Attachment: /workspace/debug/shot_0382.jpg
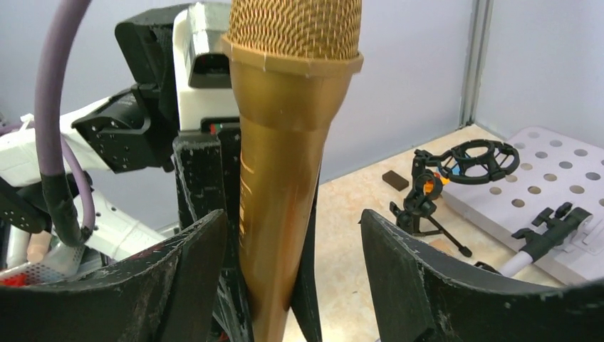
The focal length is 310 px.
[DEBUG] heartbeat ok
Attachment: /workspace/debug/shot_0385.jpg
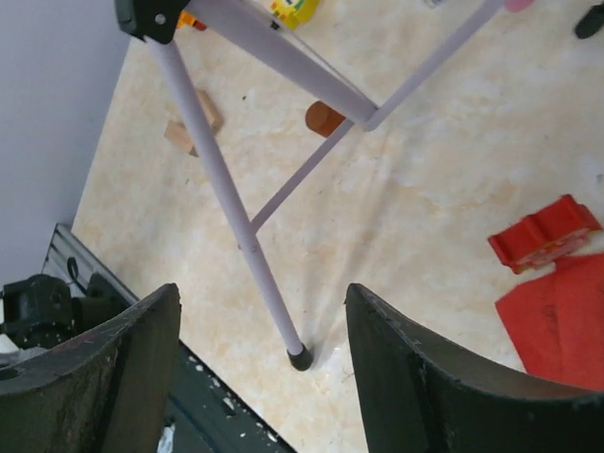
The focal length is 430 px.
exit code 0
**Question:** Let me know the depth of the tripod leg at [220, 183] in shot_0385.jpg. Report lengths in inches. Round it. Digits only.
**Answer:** 10

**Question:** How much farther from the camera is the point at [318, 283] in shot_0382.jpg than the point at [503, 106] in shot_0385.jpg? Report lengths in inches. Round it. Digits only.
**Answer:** 10

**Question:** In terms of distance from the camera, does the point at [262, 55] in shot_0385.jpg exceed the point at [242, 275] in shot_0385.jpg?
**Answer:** nope

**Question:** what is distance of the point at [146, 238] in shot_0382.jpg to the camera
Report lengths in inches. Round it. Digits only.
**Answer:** 17

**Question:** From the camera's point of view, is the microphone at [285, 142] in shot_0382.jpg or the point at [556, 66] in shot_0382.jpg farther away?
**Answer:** point at [556, 66] in shot_0382.jpg

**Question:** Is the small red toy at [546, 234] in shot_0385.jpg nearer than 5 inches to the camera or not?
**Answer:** nope

